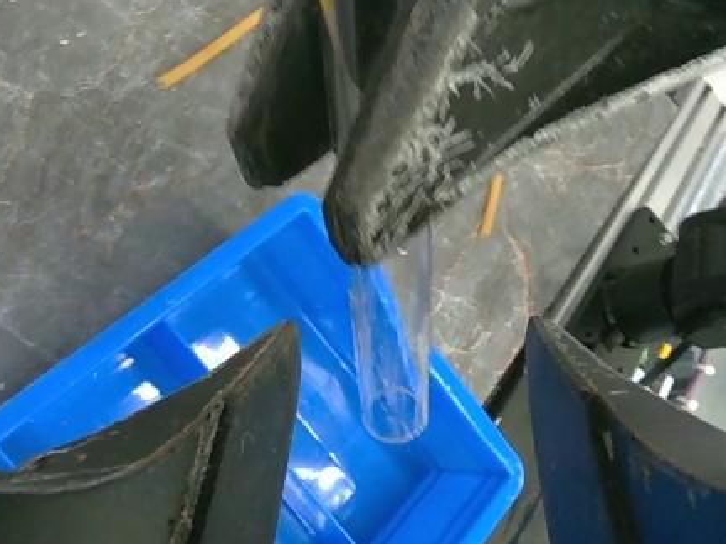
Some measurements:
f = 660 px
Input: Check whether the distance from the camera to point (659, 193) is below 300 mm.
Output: no
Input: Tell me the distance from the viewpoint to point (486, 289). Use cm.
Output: 47.9 cm
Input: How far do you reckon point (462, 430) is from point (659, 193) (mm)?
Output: 360 mm
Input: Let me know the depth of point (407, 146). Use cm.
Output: 7.6 cm
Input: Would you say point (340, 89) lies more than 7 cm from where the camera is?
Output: yes
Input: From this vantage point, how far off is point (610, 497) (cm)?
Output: 8.2 cm
